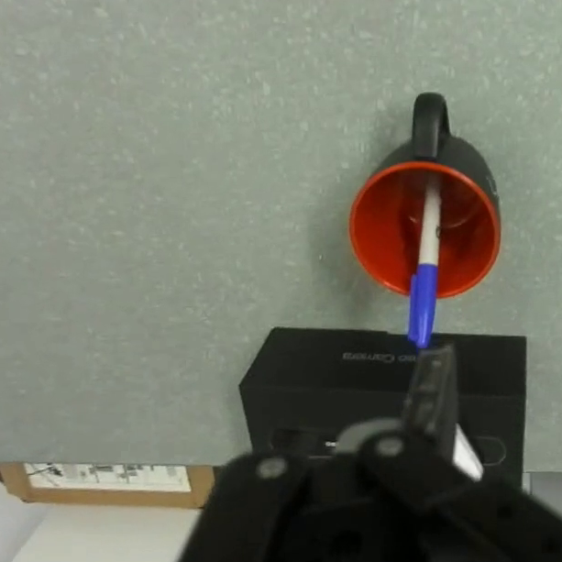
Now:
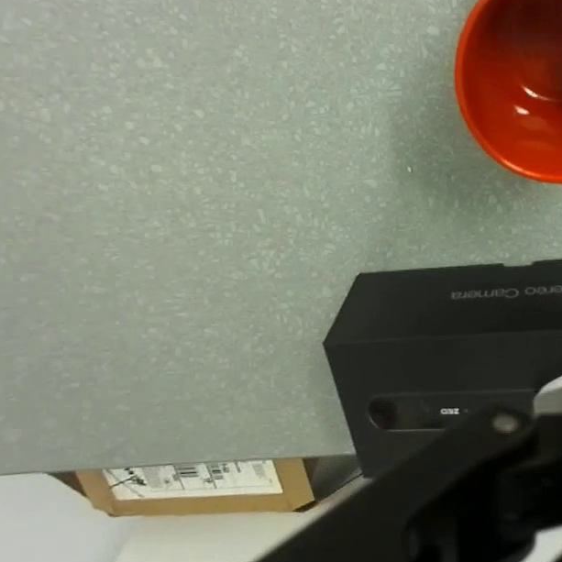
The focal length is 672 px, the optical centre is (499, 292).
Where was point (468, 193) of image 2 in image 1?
[364, 278]
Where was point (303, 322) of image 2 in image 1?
[225, 359]
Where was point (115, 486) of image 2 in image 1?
[33, 474]
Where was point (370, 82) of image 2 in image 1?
[296, 192]
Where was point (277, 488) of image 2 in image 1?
[185, 487]
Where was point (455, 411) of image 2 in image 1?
[336, 444]
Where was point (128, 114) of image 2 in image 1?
[101, 191]
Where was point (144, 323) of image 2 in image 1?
[90, 347]
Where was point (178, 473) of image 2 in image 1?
[94, 467]
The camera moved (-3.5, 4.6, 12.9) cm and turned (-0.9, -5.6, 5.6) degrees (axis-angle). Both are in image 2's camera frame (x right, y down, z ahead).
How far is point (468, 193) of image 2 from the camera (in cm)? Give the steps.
Same point in image 1: (364, 278)
Lens distortion: small
With the camera's turn undone = (364, 278) rotated by (0.9, 5.6, -5.6) degrees = (430, 278)
Shift in y = 278 - 193 = 85 px
Pixels from centre = 278 - 292 = -14 px
Depth = (focal length * move down - pixels from centre * move ahead) / shift = (672 * 4.6 - (-14) * 12.9) / 85 = (3091.2 - (-180.6)) / 85 = 3271.8 / 85 = 38.5 cm
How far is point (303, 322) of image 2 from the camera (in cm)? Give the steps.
Same point in image 1: (225, 359)
Lens distortion: small
With the camera's turn undone = (225, 359) rotated by (0.9, 5.6, -5.6) degrees = (306, 369)
Shift in y = 369 - 322 = 47 px
Pixels from centre = 369 - 292 = 77 px
Depth = (focal length * move down - pixels from centre * move ahead) / shift = (672 * 4.6 - 77 * 12.9) / 47 = (3091.2 - 993.3) / 47 = 2097.9 / 47 = 44.6 cm
